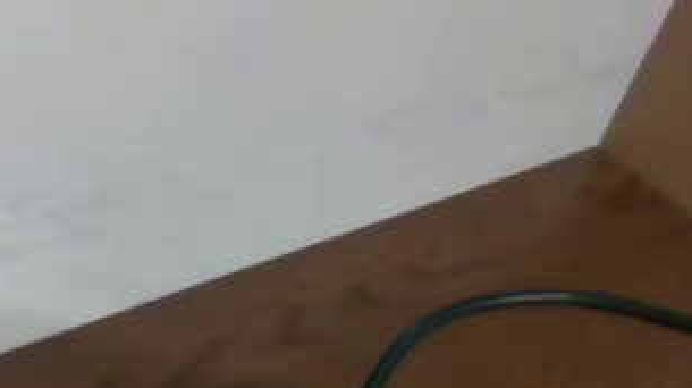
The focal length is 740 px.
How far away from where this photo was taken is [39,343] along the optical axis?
2.008ft

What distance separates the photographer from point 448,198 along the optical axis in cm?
90.5

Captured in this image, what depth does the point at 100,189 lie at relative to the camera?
0.558 meters

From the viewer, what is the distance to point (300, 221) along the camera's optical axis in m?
0.751

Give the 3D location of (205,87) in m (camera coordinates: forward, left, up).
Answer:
(0.566, 0.109, 0.082)

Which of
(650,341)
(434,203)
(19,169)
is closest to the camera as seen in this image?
(19,169)

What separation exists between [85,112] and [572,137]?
2.208 ft

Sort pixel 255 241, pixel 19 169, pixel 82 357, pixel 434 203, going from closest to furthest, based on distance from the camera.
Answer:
1. pixel 19 169
2. pixel 82 357
3. pixel 255 241
4. pixel 434 203

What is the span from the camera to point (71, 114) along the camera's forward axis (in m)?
0.501

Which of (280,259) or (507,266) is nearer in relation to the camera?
(280,259)

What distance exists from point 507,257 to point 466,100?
0.584ft

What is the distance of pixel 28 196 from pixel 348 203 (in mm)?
354

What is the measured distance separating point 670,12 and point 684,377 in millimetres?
421

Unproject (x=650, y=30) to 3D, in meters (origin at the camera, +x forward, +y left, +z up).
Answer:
(0.944, -0.338, 0.183)

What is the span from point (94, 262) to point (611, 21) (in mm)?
613

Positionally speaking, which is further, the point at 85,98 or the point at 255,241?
the point at 255,241

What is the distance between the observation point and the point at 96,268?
1.990ft

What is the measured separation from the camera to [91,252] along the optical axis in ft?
1.946

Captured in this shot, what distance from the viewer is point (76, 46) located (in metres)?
0.472

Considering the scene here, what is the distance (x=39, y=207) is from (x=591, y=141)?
2.448ft

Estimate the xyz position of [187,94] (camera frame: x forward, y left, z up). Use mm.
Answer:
(559, 122, 76)

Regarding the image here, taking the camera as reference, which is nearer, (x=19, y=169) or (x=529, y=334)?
(x=19, y=169)

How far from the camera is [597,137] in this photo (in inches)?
41.12
